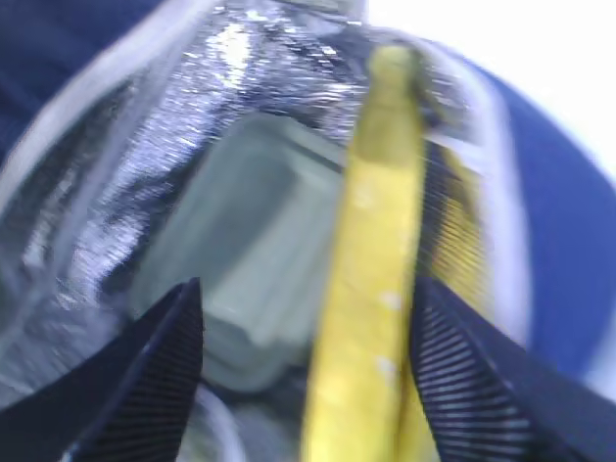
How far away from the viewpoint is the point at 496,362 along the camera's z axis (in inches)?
3.23

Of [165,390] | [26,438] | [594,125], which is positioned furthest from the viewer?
[594,125]

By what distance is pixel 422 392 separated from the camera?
0.365 ft

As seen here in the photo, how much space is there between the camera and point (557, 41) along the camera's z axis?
0.304 m

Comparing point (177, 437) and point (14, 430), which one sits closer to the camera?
point (14, 430)

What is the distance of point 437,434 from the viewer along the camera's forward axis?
10.4 centimetres

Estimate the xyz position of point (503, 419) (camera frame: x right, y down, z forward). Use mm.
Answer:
(28, 27, 72)

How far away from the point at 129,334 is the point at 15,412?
25 mm

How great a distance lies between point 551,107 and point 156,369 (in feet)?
0.973

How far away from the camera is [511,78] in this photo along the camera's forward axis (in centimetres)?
30.9

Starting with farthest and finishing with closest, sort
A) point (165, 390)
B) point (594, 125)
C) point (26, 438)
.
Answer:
1. point (594, 125)
2. point (165, 390)
3. point (26, 438)

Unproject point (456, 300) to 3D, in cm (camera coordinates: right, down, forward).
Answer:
(3.2, 1.5, 10.5)

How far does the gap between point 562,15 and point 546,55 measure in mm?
28

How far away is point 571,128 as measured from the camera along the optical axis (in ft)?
0.971

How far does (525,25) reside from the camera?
12.22 inches

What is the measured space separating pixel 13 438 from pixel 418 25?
13.31 inches

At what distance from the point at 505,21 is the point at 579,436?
317 mm

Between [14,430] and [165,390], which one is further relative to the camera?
[165,390]

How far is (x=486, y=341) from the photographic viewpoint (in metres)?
0.089

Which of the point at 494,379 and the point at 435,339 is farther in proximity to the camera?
the point at 435,339

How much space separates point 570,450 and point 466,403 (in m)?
0.030

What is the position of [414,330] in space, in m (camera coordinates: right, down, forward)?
(0.026, 0.024, 0.117)

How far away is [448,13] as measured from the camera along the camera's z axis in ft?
1.069
